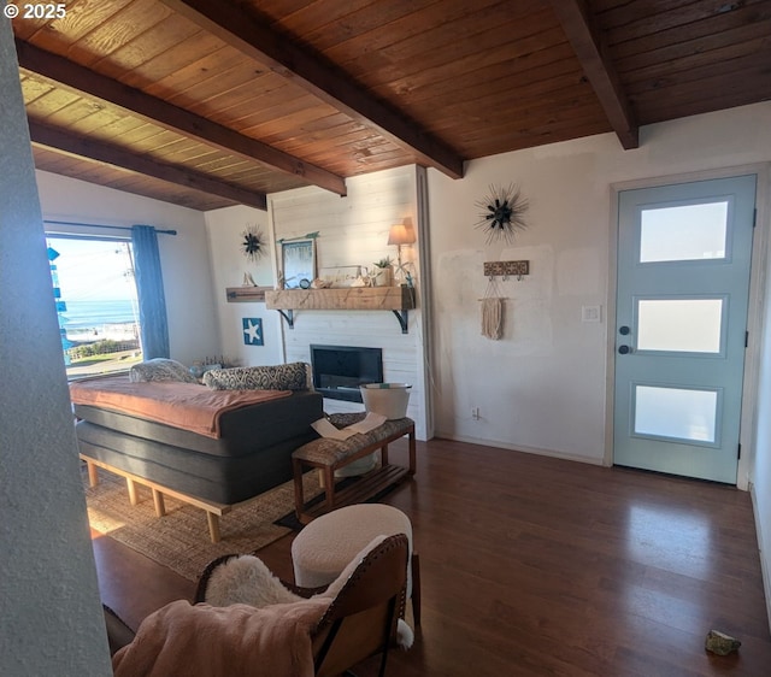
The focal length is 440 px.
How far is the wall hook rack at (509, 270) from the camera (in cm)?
356.4
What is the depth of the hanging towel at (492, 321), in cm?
365.8
